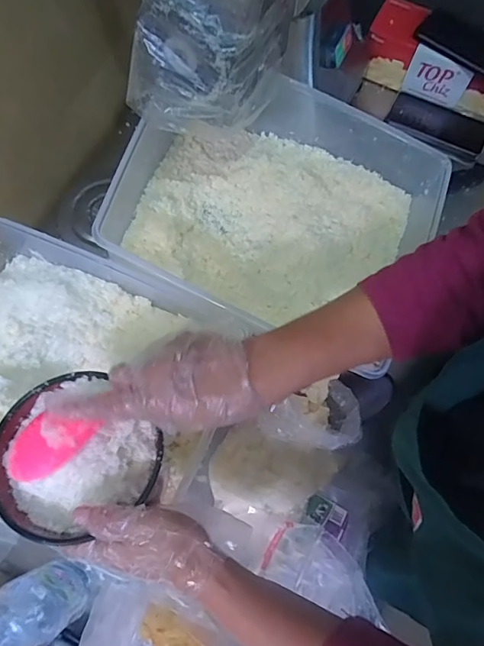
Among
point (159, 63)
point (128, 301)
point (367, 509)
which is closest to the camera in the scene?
point (159, 63)

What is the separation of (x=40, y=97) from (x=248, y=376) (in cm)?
50.8

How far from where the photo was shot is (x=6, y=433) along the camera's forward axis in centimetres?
40.2

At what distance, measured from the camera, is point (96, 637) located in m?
0.418

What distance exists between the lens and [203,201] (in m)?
0.608

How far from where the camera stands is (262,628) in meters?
0.337

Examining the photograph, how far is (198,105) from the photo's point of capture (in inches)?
17.86

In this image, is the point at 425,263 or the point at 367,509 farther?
the point at 367,509

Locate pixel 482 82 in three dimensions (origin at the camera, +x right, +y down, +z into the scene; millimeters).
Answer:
(373, -373, 691)

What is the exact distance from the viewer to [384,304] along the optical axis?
1.146 feet

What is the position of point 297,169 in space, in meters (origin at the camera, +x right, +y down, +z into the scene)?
(0.074, -0.206, 0.599)

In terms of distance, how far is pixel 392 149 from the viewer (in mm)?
555

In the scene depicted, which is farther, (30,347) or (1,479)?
(30,347)

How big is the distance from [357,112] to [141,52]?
0.256m

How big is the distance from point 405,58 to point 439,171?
311mm

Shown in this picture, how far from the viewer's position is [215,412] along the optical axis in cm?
34.0

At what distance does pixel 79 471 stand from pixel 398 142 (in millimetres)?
502

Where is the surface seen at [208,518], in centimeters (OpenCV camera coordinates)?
(-4.2, 24.1, 54.6)

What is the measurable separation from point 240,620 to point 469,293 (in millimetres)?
304

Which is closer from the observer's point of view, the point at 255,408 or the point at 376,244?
the point at 255,408

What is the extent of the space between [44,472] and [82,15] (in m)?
0.575

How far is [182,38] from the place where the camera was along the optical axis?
1.289 ft

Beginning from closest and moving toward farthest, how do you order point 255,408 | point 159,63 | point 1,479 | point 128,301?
point 255,408, point 1,479, point 159,63, point 128,301
